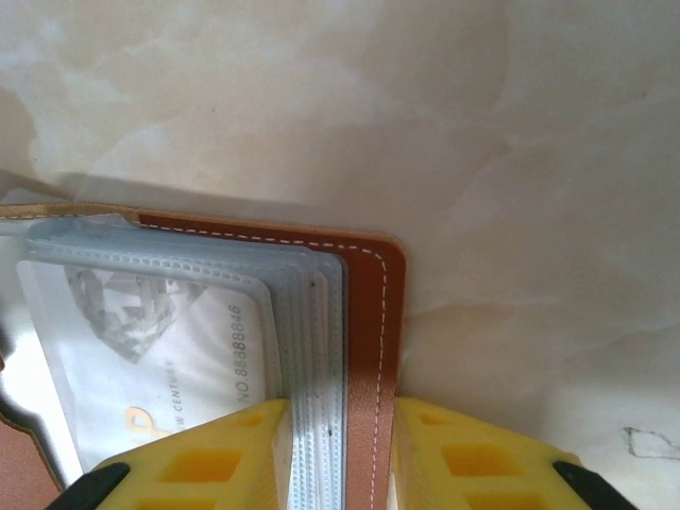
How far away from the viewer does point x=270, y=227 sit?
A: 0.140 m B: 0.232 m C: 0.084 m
C: 0.084 m
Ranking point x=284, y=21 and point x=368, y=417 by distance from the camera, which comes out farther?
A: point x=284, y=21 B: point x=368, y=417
B: point x=368, y=417
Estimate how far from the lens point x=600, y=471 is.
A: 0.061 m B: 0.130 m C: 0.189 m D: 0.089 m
D: 0.089 m
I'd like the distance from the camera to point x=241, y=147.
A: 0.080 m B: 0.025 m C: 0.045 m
A: 0.080 m
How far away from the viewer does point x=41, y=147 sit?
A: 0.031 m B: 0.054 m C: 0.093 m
C: 0.093 m
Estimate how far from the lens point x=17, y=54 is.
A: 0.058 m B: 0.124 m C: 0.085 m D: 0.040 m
C: 0.085 m
